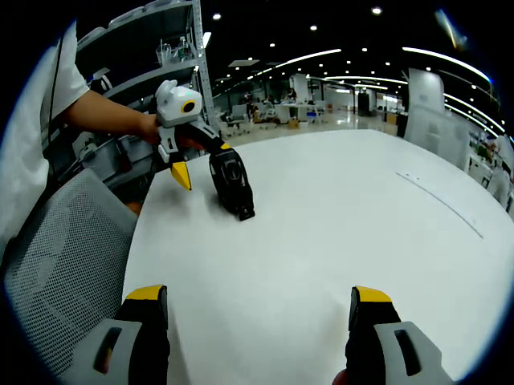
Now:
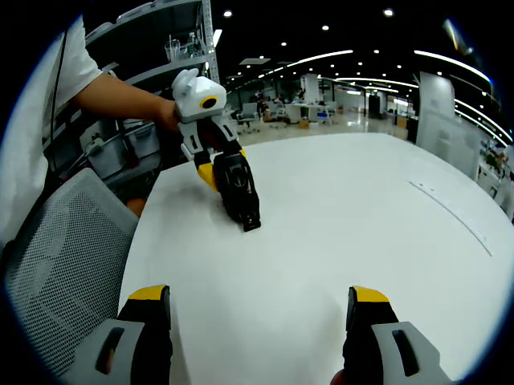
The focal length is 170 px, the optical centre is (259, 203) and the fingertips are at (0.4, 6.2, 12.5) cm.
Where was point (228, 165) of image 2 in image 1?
[223, 161]
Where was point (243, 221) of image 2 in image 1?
[239, 211]
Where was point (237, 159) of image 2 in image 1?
[231, 155]
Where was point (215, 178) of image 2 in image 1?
[212, 173]
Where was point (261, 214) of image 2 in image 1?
[255, 204]
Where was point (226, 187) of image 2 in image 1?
[221, 180]
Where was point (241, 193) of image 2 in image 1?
[235, 186]
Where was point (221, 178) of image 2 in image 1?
[217, 172]
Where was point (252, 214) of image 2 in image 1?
[247, 205]
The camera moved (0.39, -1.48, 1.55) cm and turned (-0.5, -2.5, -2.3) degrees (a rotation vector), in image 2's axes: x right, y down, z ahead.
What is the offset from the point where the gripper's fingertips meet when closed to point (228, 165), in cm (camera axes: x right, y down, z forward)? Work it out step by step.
In image 1: (223, 161)
Lens distortion: small
Without the rotation = (223, 161) rotated by (0.5, 2.5, 2.3) degrees = (232, 159)
Disparity in y = 159 - 165 = -6 px, too small to triangulate
Depth by eye ≈ 22.7 cm
Right of the camera = (x - centre x) × depth / focal length = (228 - 259) × 22.7 / 170 = -4.1 cm
Down from the camera = (y - centre y) × depth / focal length = (165 - 203) × 22.7 / 170 = -5.1 cm
From the fingertips = (right, down, depth) - fingertips = (-4.1, -5.1, 22.7) - (0.4, 6.2, 12.5) = (-4.5, -11.3, 10.2) cm
Between the fingers? no
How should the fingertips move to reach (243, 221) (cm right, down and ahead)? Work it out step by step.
In image 1: (239, 211)
Lens distortion: small
Without the rotation = (239, 211) rotated by (0.5, 2.5, 2.3) degrees = (246, 209)
Disparity in y = 209 - 221 = -12 px
Pixels from centre = 209 - 203 = 6 px
Depth = (focal length × move down - pixels from centre × move ahead) / disparity = (170 × (-1.48) - 6 × 1.55) / (-12) = (-251.6 - 9.3) / (-12) = -260.9 / (-12) = 21.7 cm
Right of the camera = (x - centre x) × depth / focal length = (243 - 259) × 21.7 / 170 = -2.0 cm
Down from the camera = (y - centre y) × depth / focal length = (221 - 203) × 21.7 / 170 = 2.3 cm
From the fingertips = (right, down, depth) - fingertips = (-2.0, 2.3, 21.7) - (0.4, 6.2, 12.5) = (-2.4, -3.9, 9.2) cm
Between the fingers? no
